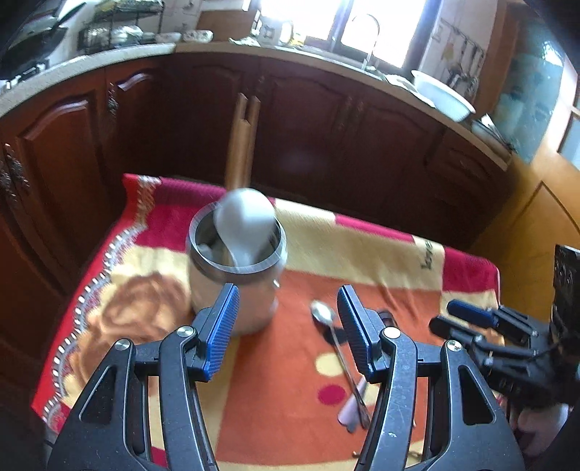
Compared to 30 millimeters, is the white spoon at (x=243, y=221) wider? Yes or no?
Yes
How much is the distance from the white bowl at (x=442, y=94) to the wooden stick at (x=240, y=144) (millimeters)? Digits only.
1046
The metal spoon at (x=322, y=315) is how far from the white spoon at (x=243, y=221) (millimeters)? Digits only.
173
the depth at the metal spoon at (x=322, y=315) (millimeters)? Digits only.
287
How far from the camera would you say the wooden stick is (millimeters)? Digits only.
191
